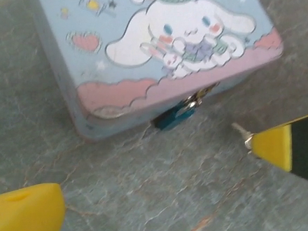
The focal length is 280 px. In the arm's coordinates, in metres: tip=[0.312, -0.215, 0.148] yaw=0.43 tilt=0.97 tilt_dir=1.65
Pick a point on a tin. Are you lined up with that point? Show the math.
Tin: at (153, 31)
Where the gripper would land if lowered vertically: (111, 210)
Offset right in the image ≈ 0.002 m
Offset up in the image ≈ 0.109 m
Image right, in the arm's axes = (cos(yaw), sin(yaw)) = (cos(0.43), sin(0.43)) = (0.909, 0.417)
Image up, in the arm's axes = (-sin(yaw), cos(yaw)) = (-0.417, 0.909)
Move = offset right × image right + offset up × image up = 0.002 × (0.909, 0.417) + 0.109 × (-0.417, 0.909) = (-0.044, 0.100) m
Goal = tip + move = (0.312, -0.215) + (-0.044, 0.100) = (0.268, -0.115) m
Length of the move = √((-0.044)² + 0.100²) = 0.109 m
Lined up (within 0.02 m)? 0.109 ≥ 0.02, so no
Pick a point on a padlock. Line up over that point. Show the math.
Padlock: at (176, 114)
Where the gripper would land if lowered vertically: (111, 210)
Offset right in the image ≈ 0.038 m
Offset up in the image ≈ 0.071 m
Image right, in the arm's axes = (cos(yaw), sin(yaw)) = (cos(0.43), sin(0.43)) = (0.909, 0.417)
Image up, in the arm's axes = (-sin(yaw), cos(yaw)) = (-0.417, 0.909)
Move = offset right × image right + offset up × image up = 0.038 × (0.909, 0.417) + 0.071 × (-0.417, 0.909) = (0.005, 0.080) m
Goal = tip + move = (0.312, -0.215) + (0.005, 0.080) = (0.317, -0.135) m
Length of the move = √(0.005² + 0.080²) = 0.080 m
Already lined up (within 0.02 m)? 0.080 ≥ 0.02, so no
